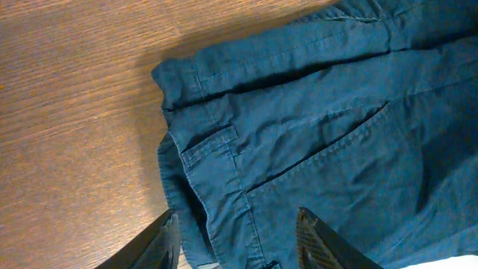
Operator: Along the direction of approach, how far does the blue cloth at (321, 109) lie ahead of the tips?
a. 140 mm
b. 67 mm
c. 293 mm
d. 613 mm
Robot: a. 140 mm
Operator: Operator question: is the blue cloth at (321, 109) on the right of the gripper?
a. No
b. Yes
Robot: b. Yes
